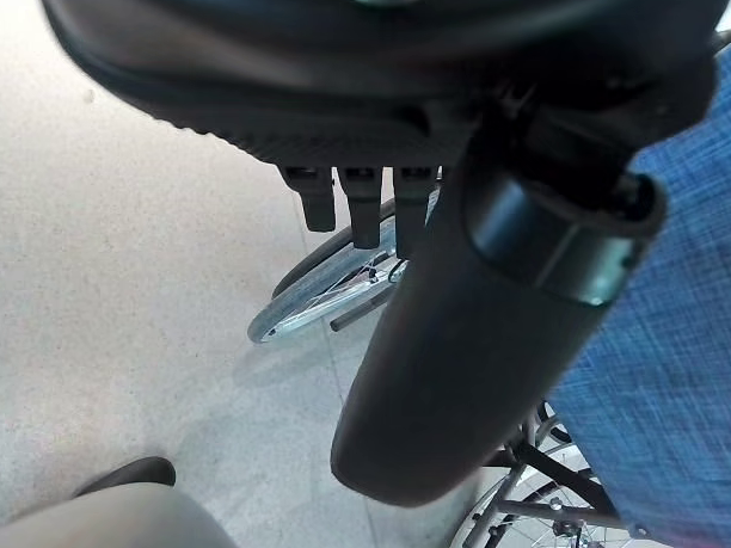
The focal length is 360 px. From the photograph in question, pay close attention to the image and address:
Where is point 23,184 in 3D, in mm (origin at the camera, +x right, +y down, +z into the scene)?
(-493, -129, 545)

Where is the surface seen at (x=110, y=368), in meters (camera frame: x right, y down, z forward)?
(-0.377, 0.140, 0.551)

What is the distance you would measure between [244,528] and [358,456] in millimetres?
648

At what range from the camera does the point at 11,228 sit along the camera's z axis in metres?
0.524

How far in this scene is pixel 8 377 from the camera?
0.483 meters

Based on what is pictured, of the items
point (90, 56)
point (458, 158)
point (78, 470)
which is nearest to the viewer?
point (90, 56)

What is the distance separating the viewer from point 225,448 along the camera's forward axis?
1.970 ft

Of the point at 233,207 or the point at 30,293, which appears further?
the point at 233,207

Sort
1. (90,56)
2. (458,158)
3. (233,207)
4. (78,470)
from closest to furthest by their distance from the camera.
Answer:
(90,56) < (458,158) < (78,470) < (233,207)

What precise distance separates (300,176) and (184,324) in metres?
0.595

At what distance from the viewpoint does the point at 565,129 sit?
1.80 inches

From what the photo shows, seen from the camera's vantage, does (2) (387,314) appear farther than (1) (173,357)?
No

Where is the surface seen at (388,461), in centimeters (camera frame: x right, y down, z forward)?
(0.5, 3.7, 7.1)

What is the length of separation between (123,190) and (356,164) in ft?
2.229

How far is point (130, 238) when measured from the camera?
61.3 centimetres

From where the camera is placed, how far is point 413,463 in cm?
7.0

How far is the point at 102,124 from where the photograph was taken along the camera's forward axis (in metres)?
0.628

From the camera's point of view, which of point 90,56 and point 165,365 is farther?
point 165,365

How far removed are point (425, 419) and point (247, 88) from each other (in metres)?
0.060

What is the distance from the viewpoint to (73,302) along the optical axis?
0.548 meters

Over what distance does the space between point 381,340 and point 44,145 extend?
73.4 cm

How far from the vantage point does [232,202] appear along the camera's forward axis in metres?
0.758

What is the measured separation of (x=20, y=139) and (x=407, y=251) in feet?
2.215
